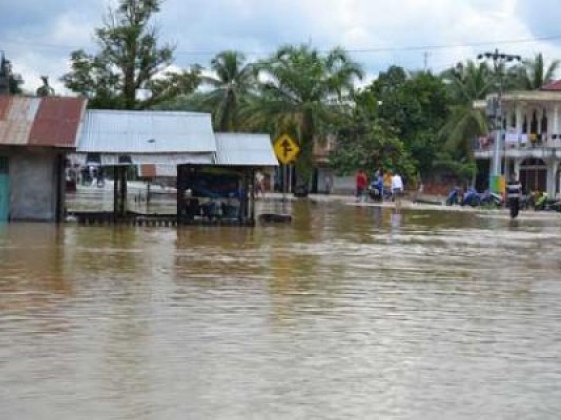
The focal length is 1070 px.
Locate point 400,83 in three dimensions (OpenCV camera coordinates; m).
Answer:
(8.05, -8.48, 71.68)

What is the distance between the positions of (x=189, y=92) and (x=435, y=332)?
3522cm

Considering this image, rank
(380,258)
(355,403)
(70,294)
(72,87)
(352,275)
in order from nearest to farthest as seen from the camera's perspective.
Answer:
(355,403) → (70,294) → (352,275) → (380,258) → (72,87)

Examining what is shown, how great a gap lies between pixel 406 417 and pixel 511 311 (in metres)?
5.76

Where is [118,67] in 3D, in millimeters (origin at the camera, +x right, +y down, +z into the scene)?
(-6565, -5766, 43596)

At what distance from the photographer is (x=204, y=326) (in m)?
10.7

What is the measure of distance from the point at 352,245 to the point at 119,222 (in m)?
8.34

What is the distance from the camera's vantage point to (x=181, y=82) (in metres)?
44.1

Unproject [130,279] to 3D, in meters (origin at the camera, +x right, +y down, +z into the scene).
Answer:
(-2.09, 0.96, 14.97)

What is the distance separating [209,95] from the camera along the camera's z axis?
213ft

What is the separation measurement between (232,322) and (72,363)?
8.86 ft

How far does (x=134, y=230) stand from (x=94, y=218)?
2946 mm

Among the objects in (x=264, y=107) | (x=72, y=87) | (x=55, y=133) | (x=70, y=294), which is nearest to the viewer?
(x=70, y=294)

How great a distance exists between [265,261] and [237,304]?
5695mm

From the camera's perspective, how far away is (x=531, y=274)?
55.8 ft

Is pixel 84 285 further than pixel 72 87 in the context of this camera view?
No

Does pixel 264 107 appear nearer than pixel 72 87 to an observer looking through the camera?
No

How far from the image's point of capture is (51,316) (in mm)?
11179

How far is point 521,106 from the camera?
197 ft

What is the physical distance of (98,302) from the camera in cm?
1234

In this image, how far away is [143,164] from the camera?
28520mm

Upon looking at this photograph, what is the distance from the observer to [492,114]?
53.1 meters

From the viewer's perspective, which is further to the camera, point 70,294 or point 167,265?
point 167,265
